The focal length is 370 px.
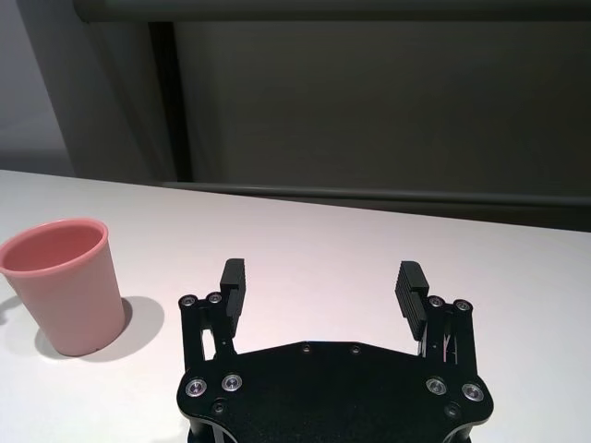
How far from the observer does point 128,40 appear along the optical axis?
760 mm

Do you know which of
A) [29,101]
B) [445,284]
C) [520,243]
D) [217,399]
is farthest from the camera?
[29,101]

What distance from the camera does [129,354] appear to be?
0.866 feet

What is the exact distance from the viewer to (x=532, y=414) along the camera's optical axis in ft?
0.731

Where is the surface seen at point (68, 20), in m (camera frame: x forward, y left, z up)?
(0.592, 0.376, 0.337)

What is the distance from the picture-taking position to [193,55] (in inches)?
33.21

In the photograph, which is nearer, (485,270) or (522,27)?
(485,270)

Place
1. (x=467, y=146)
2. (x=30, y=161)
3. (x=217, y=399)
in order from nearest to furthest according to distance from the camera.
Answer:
1. (x=217, y=399)
2. (x=30, y=161)
3. (x=467, y=146)

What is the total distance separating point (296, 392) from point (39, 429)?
20.8 cm

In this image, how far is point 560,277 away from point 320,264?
22.4 cm

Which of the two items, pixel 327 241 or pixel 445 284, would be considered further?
pixel 327 241

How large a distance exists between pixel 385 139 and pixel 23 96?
0.715 meters

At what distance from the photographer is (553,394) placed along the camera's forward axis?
0.769 ft

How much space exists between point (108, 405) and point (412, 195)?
66.2cm

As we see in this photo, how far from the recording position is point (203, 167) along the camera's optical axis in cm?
98.1

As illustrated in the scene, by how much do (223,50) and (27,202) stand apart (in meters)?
0.540

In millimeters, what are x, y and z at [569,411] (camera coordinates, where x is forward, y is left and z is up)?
(225, -169, -116)

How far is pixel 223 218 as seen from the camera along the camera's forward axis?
436 mm

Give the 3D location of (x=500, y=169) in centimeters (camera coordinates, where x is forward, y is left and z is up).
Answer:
(88.8, -49.7, 13.8)

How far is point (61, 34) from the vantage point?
0.577m

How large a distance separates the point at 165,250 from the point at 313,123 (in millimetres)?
597

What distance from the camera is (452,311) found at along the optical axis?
0.453ft

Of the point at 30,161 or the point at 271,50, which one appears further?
the point at 271,50
